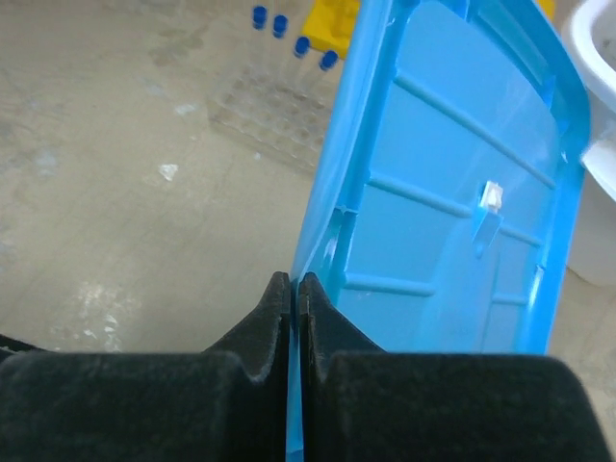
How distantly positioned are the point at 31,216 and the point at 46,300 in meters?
0.077

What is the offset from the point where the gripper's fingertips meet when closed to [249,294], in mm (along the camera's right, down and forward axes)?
(-46, 37, 210)

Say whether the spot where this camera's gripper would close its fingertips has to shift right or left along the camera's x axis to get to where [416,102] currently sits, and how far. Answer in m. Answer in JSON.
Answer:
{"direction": "right", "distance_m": 0.052}

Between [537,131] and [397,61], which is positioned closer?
[397,61]

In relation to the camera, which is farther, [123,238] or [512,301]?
[123,238]

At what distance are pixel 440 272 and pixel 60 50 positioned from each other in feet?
1.405

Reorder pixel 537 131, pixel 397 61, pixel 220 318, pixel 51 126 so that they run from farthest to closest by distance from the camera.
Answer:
pixel 51 126
pixel 220 318
pixel 537 131
pixel 397 61

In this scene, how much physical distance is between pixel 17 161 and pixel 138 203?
11.5 centimetres

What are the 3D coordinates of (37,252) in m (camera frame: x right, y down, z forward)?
(-0.229, 0.018, 0.343)

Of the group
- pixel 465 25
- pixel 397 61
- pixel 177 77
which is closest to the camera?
pixel 397 61

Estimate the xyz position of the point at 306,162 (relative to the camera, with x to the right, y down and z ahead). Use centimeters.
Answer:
(-0.2, -6.8, 41.1)

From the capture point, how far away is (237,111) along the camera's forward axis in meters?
0.419

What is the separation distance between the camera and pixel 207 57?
1.431 ft

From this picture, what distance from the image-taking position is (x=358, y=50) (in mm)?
159

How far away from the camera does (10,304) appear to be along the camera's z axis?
0.326 meters

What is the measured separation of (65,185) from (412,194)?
1.052ft

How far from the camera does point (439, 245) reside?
0.200 meters

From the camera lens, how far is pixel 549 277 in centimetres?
28.4

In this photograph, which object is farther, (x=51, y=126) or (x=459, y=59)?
(x=51, y=126)

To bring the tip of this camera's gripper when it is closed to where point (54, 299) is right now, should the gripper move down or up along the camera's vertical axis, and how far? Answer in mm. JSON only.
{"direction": "down", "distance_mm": 38}

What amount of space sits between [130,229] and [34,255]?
0.080 meters

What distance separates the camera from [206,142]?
1.320ft

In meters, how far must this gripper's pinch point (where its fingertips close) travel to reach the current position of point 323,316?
0.050

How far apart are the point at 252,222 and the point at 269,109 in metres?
0.125

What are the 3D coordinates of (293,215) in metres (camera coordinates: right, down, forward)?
(-0.014, -0.015, 0.391)

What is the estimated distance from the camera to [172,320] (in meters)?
0.342

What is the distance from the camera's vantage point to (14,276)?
1.096 feet
